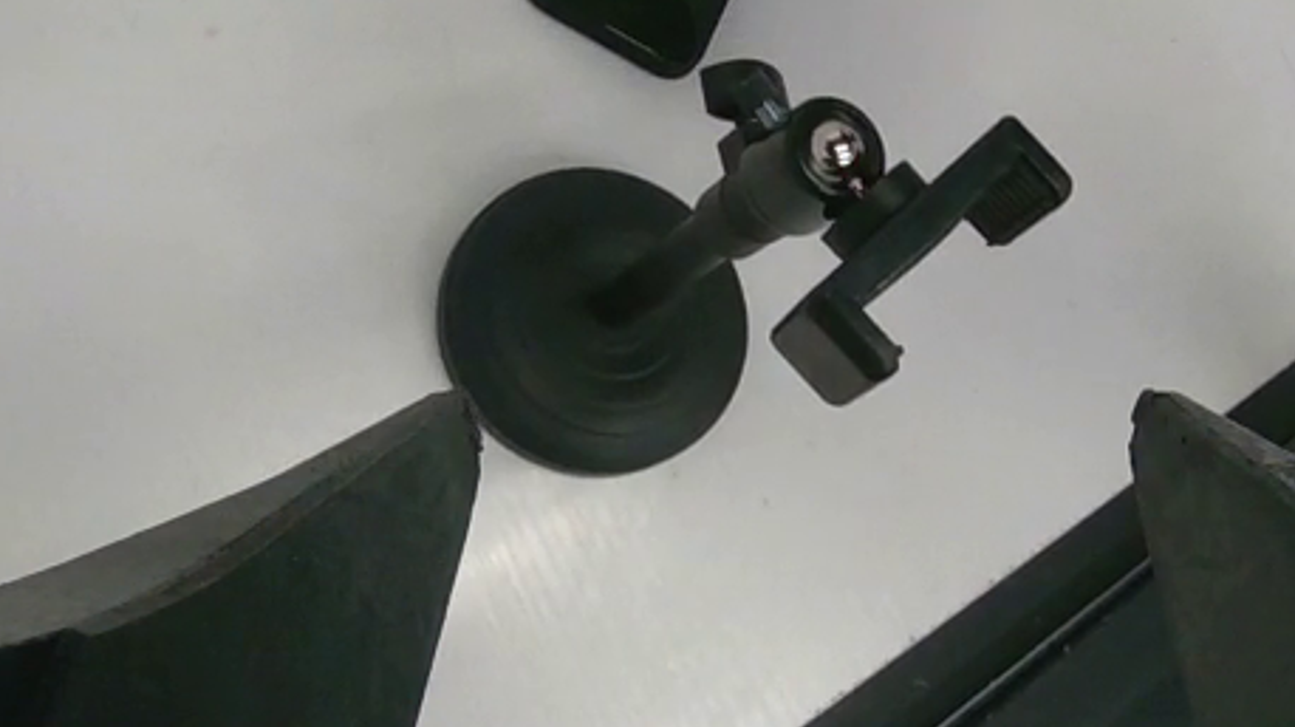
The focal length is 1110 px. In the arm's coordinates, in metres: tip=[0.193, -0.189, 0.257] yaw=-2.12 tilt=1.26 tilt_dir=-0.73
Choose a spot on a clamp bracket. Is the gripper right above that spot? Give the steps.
Clamp bracket: at (897, 244)
Where the gripper would land: (447, 560)
Offset right in the image ≈ 0.053 m
Offset up in the image ≈ 0.053 m
Image right, in the arm's axes = (cos(yaw), sin(yaw)) = (cos(-2.12), sin(-2.12)) = (-0.522, -0.853)
Image up, in the arm's axes = (-sin(yaw), cos(yaw)) = (0.853, -0.522)
Move = offset right × image right + offset up × image up = 0.053 × (-0.522, -0.853) + 0.053 × (0.853, -0.522) = (0.018, -0.073) m
New position = tip + move = (0.193, -0.189) + (0.018, -0.073) = (0.211, -0.262) m
Distance to move = √(0.018² + (-0.073)²) = 0.075 m
Lined up (within 0.02 m)? 0.075 ≥ 0.02, so no
